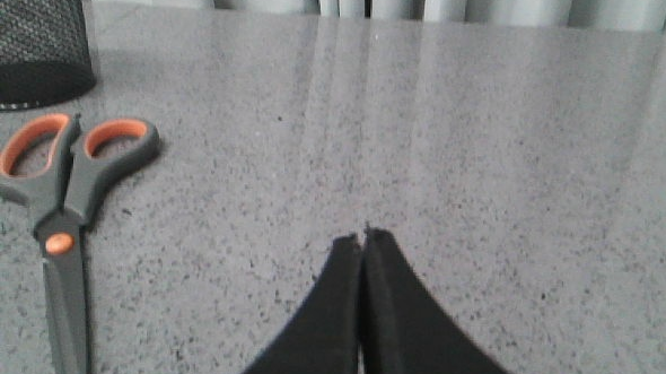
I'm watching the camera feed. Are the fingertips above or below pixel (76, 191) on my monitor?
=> Below
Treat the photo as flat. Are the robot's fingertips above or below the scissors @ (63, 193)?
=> Below
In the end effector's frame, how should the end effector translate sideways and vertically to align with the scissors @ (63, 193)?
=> 5.6 inches to the left, 2.1 inches down
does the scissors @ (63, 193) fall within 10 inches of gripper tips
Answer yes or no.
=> Yes
